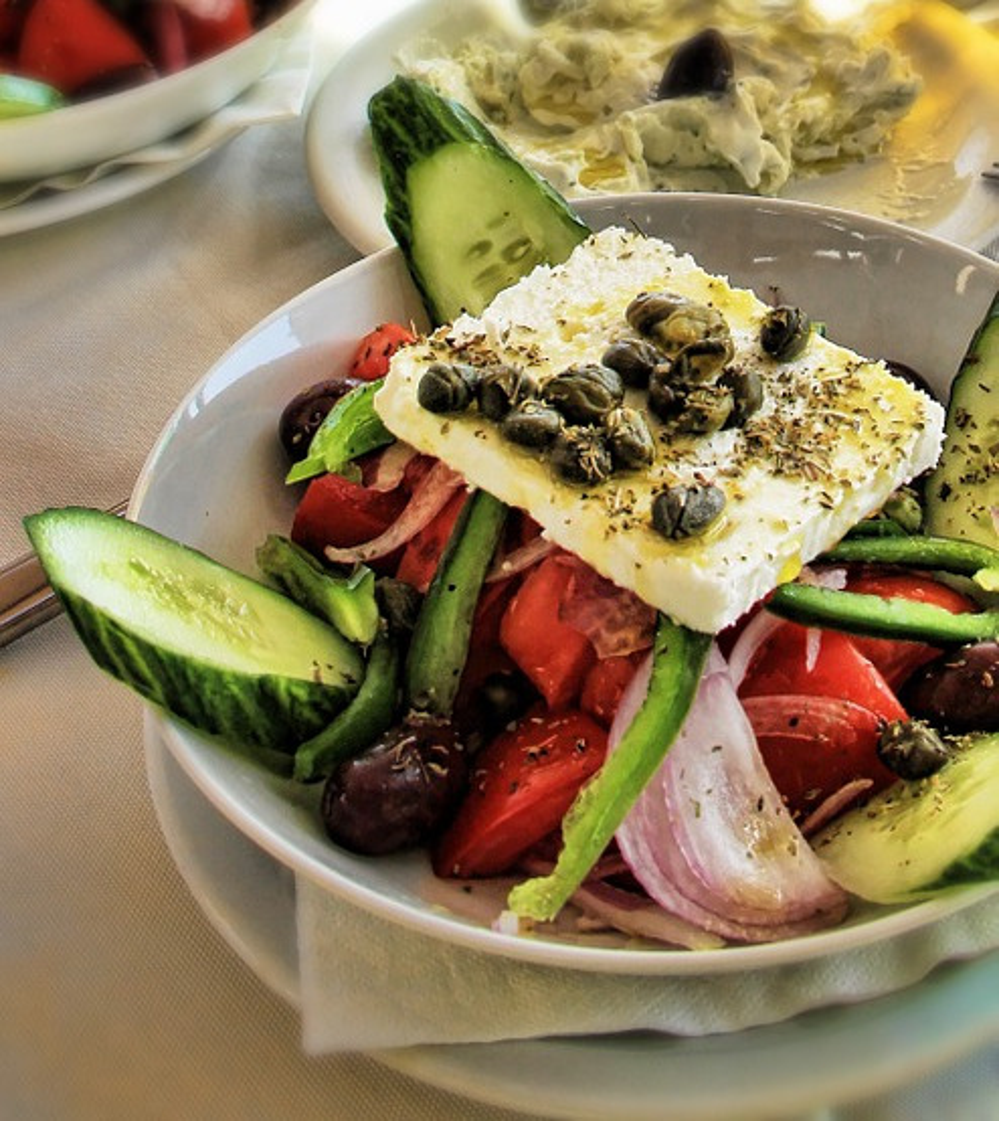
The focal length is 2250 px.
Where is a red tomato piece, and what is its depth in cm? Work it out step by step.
Pixel: (520, 792)
Endpoints: (445, 875), (587, 717)
Span in pixels = sqrt((587 - 445)**2 + (875 - 717)**2) = 212 px
Physical span ~ 3.5 cm
Depth = focal length * physical span / span in pixels = 2250 * 3.5 / 212 = 37.1 cm
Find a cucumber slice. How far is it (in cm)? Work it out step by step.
Pixel: (195, 632)
Endpoints: (25, 523), (336, 713)
Span in pixels = sqrt((336 - 25)**2 + (713 - 523)**2) = 364 px
Physical span ~ 6.1 cm
Depth = focal length * physical span / span in pixels = 2250 * 6.1 / 364 = 37.7 cm
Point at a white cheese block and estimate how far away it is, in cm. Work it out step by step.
Pixel: (753, 464)
Endpoints: (393, 359), (890, 492)
Span in pixels = sqrt((890 - 393)**2 + (492 - 359)**2) = 514 px
Physical span ~ 8.9 cm
Depth = focal length * physical span / span in pixels = 2250 * 8.9 / 514 = 39.0 cm
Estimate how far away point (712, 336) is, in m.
0.397
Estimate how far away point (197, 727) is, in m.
0.371
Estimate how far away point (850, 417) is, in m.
0.397
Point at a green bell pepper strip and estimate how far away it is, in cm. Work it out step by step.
Pixel: (621, 769)
Endpoints: (536, 919), (698, 632)
Span in pixels = sqrt((698 - 536)**2 + (919 - 632)**2) = 330 px
Physical span ~ 5.2 cm
Depth = focal length * physical span / span in pixels = 2250 * 5.2 / 330 = 35.5 cm
